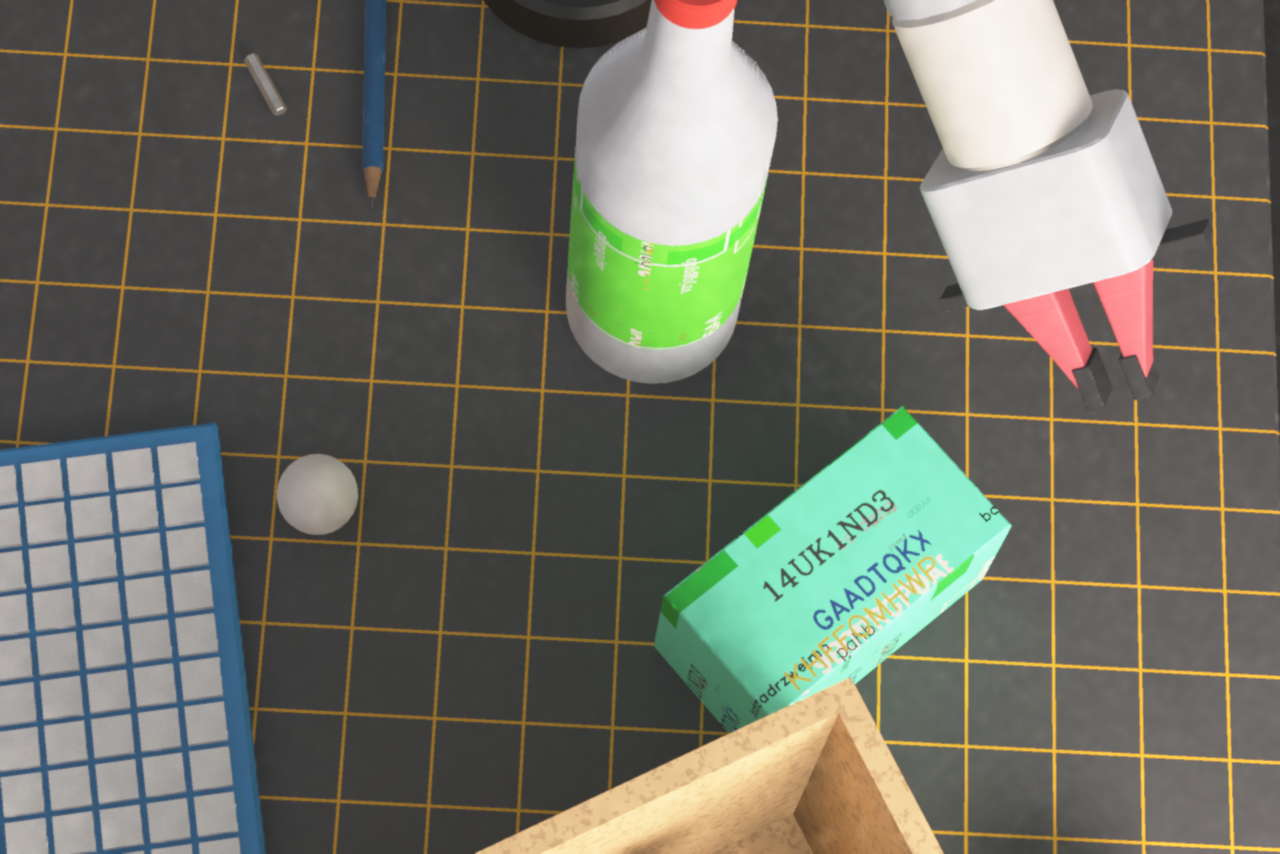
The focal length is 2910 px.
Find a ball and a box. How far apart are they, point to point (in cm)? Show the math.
Ball: at (317, 494), depth ≈ 121.0 cm
Box: at (831, 577), depth ≈ 116.5 cm
Difference across the image ≈ 21.3 cm
Depth difference = 121.0 − 116.5 = 4.5 cm
Straight-line distance = √(difference across the image² + depth difference²) = √(21.3² + 4.5²) = 21.8 cm
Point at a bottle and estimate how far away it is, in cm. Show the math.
Location: (667, 193)
Edges: (573, 183), (762, 196)
Size in the image = √((762 − 573)² + (196 − 183)²) = 189 px
Actual size ≈ 7.4 cm
Depth = focal length × actual size / size in the image = 2910 × 7.4 / 189 = 113.9 cm
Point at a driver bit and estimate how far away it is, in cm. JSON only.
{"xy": [265, 84], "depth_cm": 130.4}
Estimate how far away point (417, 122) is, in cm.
130.7
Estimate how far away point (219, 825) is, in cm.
117.7
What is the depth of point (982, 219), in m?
1.127
